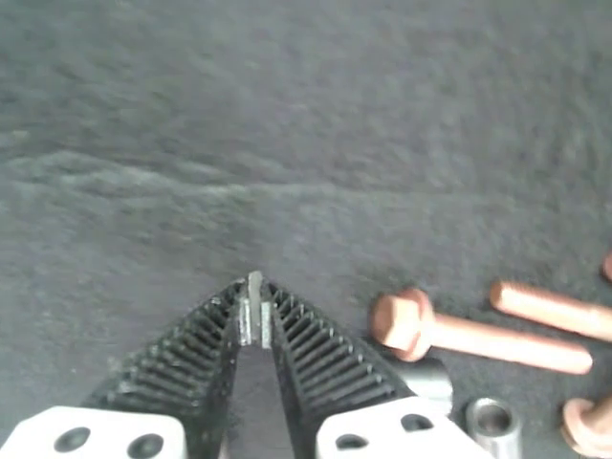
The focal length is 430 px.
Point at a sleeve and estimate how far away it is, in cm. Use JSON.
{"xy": [491, 417], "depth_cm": 14.1}
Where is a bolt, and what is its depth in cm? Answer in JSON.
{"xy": [478, 335], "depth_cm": 12.3}
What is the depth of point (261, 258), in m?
0.116
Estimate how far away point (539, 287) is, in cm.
12.0
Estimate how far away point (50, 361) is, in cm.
13.5
